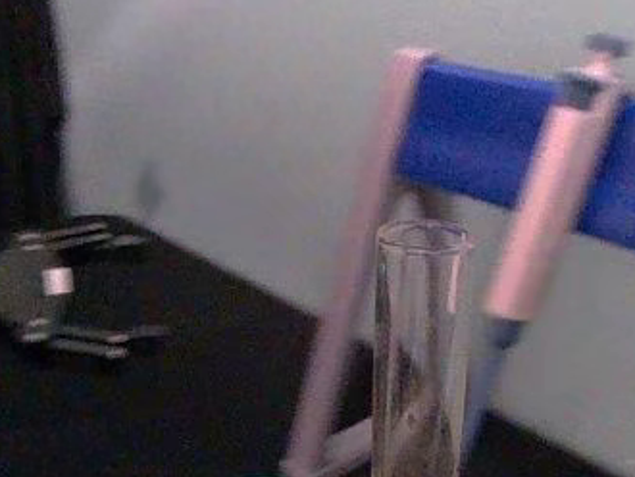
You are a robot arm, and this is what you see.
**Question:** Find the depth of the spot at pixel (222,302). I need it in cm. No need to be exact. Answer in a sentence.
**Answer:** The depth is 73 cm.

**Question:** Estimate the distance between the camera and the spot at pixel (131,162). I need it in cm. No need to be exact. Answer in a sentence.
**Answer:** The camera is 93 cm from the spot at pixel (131,162).

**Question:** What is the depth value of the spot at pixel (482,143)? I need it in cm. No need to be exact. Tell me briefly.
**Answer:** Depth: 40 cm.

